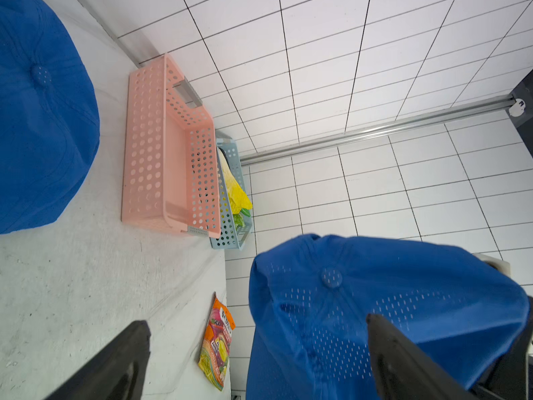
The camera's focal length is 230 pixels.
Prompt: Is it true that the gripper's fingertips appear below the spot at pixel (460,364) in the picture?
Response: No.

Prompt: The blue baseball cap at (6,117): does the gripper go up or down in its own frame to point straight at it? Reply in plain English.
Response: Move the gripper up.

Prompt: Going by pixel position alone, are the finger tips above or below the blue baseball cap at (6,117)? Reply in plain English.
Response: The finger tips appear below the blue baseball cap at (6,117) in the photo.

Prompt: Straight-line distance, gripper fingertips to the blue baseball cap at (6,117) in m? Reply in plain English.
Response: My estimate: 0.207m.

